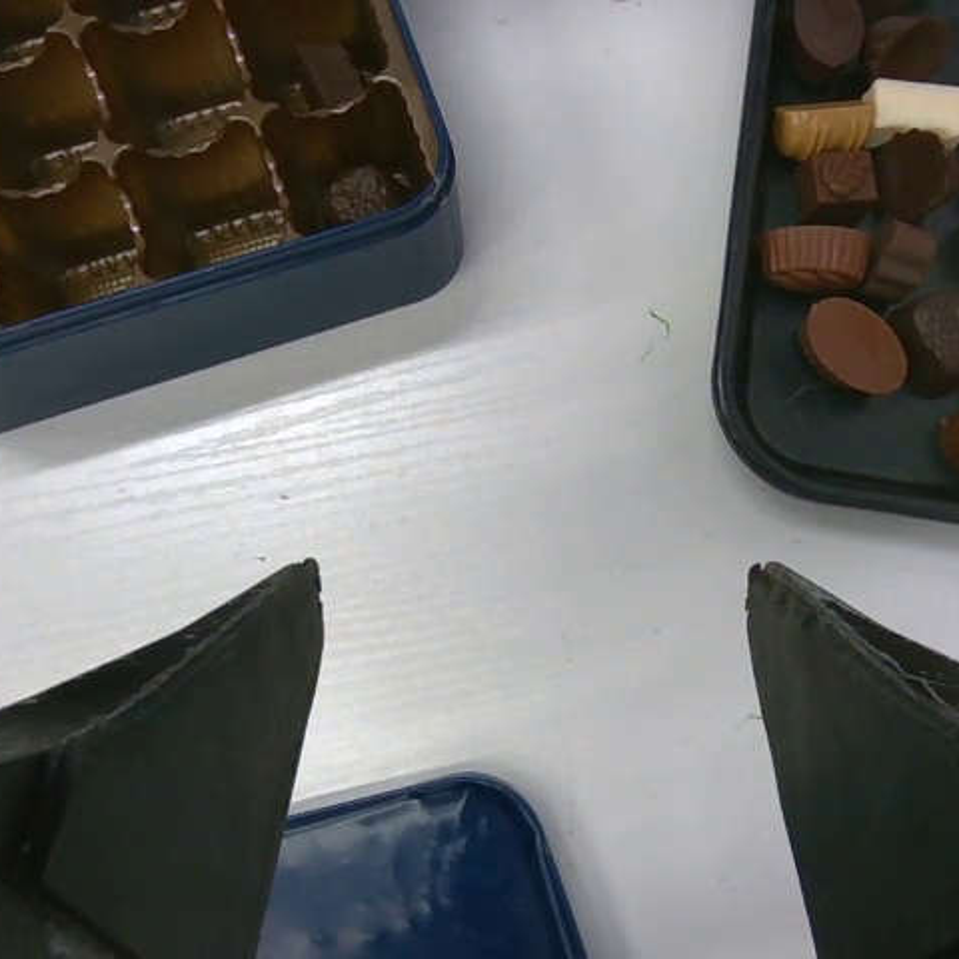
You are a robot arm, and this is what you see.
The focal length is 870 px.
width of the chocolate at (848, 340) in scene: 0.036 meters.
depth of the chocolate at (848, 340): 0.276 meters.
